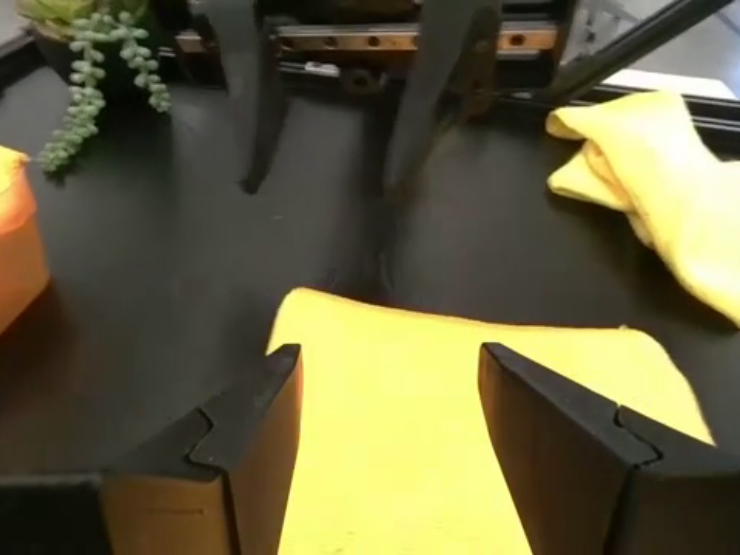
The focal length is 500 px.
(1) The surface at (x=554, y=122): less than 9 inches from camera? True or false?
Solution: false
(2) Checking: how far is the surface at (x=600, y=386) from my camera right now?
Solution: approx. 9.8 inches
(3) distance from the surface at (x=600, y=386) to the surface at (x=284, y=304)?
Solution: approx. 6.6 inches
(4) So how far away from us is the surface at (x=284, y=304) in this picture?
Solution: approx. 10.7 inches
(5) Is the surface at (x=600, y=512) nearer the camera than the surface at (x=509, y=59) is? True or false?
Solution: true
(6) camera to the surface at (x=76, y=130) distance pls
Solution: approx. 14.5 inches
